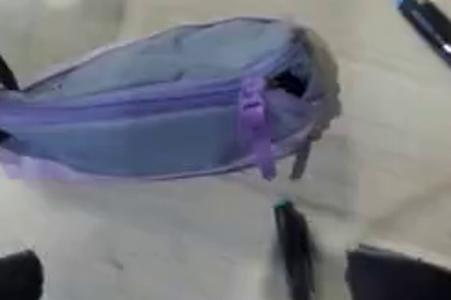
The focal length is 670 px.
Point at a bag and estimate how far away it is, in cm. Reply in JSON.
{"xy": [205, 100], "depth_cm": 33.0}
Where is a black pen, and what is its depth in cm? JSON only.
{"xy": [422, 11], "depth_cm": 37.1}
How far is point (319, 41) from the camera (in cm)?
39.9
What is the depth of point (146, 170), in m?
0.389
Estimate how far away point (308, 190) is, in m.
0.404
